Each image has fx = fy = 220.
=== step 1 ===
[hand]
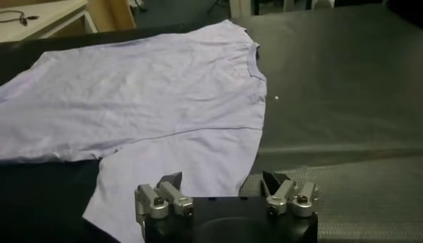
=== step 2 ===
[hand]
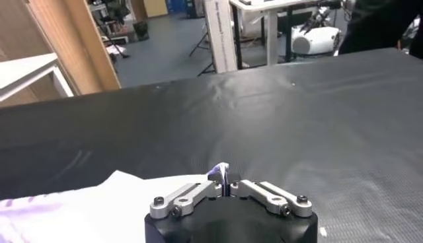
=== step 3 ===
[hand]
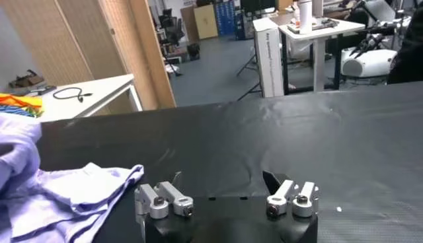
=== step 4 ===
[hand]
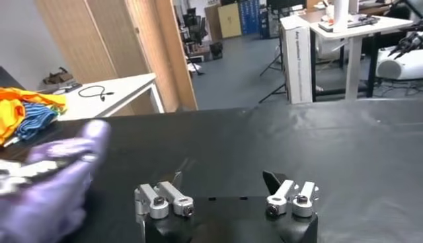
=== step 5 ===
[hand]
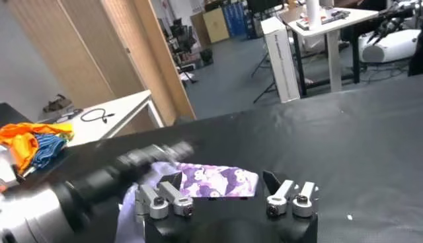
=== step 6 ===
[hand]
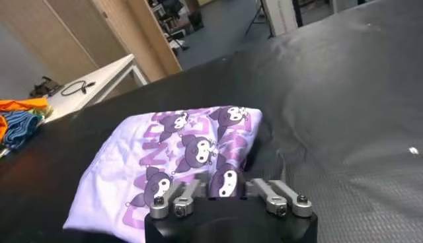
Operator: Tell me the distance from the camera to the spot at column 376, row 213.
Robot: The camera depth at the spot at column 376, row 213 is 6 inches.
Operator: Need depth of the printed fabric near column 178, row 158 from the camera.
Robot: The printed fabric near column 178, row 158 lies at roughly 10 inches from the camera.
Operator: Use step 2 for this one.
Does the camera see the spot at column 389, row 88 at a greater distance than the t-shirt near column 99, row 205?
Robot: Yes.
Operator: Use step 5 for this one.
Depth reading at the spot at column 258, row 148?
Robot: The camera is separated from the spot at column 258, row 148 by 19 inches.
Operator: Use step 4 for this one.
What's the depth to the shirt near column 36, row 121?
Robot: In camera coordinates, the shirt near column 36, row 121 has a depth of 32 inches.
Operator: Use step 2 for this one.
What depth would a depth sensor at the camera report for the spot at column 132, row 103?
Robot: The spot at column 132, row 103 sits 18 inches from the camera.
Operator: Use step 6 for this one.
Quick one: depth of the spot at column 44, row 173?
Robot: The range from the camera to the spot at column 44, row 173 is 19 inches.
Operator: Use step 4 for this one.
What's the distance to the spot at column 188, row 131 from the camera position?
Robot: Judging by eye, the spot at column 188, row 131 is 22 inches from the camera.
